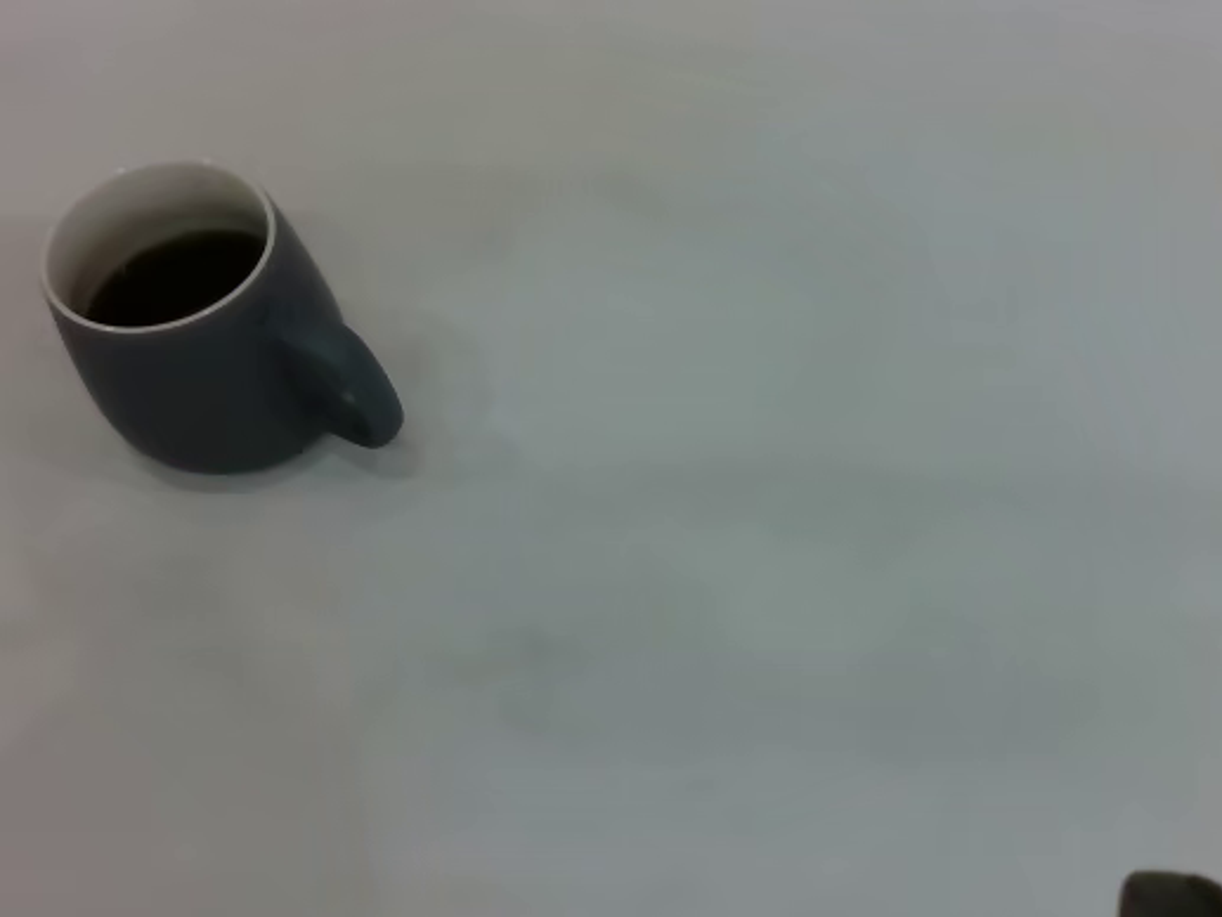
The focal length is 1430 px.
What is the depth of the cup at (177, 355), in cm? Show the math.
Real span ≈ 9.6 cm
Edges: (99, 405), (317, 267)
Apparent span = √((317 - 99)² + (405 - 267)²) = 258 px
Distance from the camera = focal length × real span / apparent span = 1430 × 9.6 / 258 = 53.2 cm
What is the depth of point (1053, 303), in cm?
60.9
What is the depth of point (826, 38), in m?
0.69
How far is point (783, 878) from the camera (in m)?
0.48
